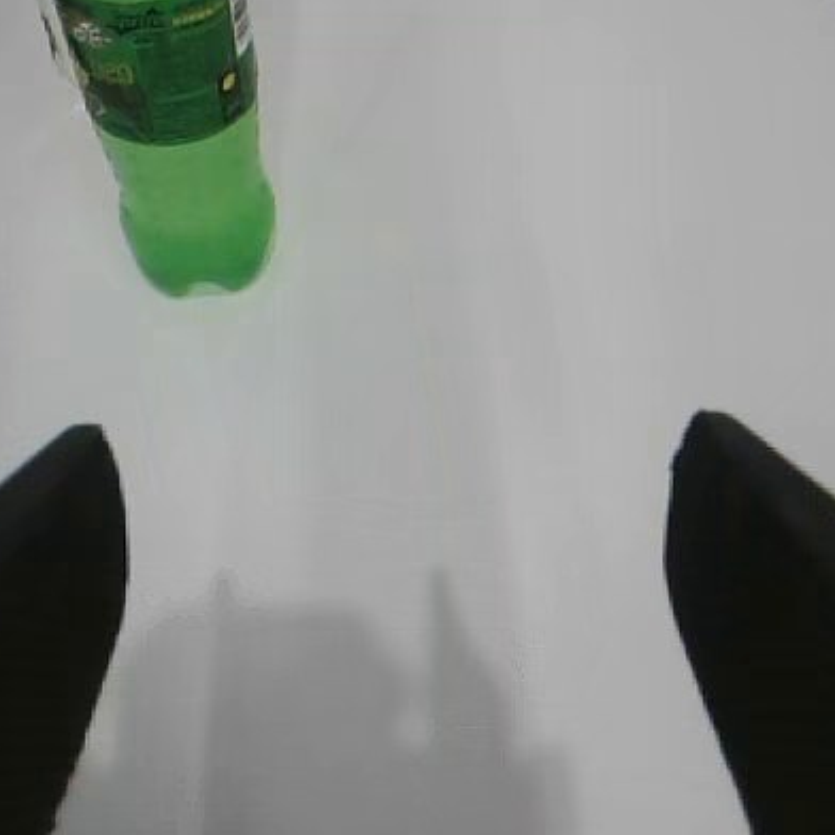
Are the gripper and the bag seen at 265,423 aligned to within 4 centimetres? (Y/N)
I can't spot any bag.
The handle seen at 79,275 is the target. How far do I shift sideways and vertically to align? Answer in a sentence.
I don't see a handle.
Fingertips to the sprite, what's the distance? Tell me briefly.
Approximately 21 centimetres.
